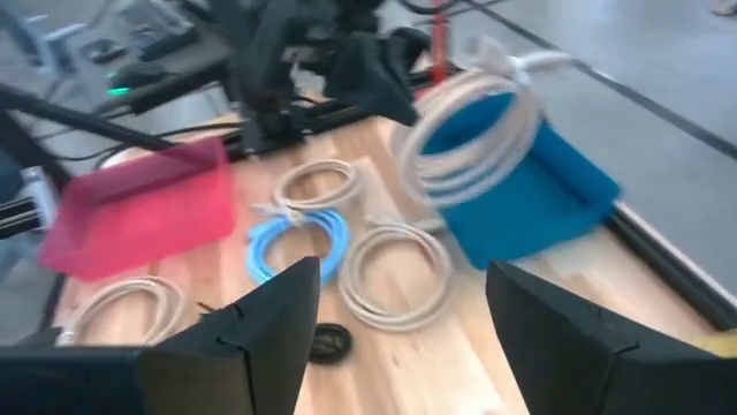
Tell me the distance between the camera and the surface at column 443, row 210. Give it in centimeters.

49.2 cm

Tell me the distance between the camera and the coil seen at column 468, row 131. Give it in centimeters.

61.7 cm

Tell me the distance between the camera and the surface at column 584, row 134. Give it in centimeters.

196.6 cm

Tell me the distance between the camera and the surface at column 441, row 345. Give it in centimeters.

40.5 cm

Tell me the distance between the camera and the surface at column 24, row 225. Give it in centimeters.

65.3 cm

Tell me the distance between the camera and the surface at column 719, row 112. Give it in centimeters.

192.0 cm

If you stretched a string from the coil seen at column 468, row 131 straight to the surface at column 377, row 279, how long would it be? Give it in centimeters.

30.2 cm

